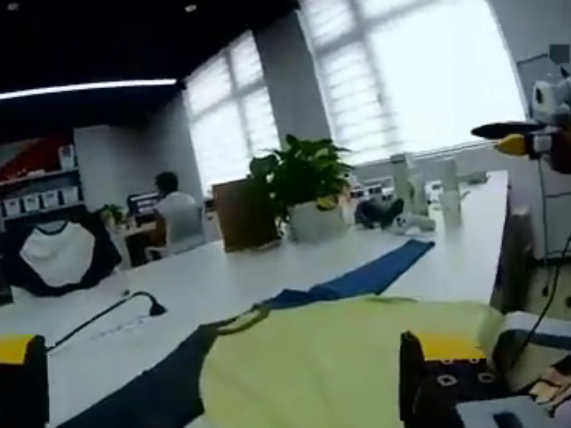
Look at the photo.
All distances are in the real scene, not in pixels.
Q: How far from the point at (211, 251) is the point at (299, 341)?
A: approx. 0.874 m
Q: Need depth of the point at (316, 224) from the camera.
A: approx. 1.131 m
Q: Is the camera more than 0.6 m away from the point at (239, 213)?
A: yes
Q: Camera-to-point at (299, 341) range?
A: approx. 0.448 m
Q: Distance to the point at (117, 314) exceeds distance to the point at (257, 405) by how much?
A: approx. 0.343 m
